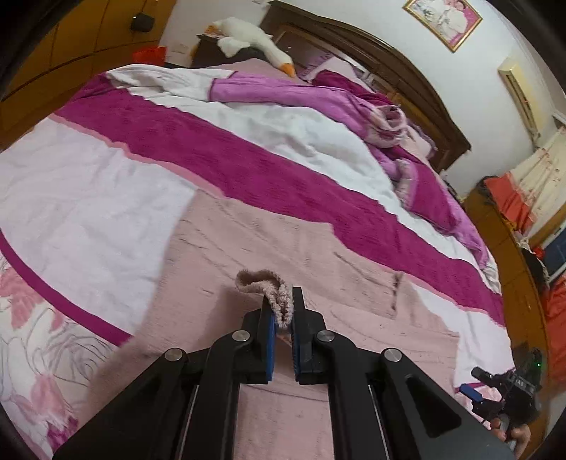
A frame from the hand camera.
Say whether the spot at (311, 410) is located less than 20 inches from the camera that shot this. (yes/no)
yes
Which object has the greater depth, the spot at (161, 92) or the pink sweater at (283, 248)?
the spot at (161, 92)
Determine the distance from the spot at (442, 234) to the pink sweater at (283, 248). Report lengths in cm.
approx. 61.3 centimetres
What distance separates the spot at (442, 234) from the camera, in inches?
approx. 22.5 inches
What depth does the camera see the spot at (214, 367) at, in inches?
approx. 2.4 inches
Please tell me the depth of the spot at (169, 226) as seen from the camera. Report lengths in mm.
approx. 201 millimetres
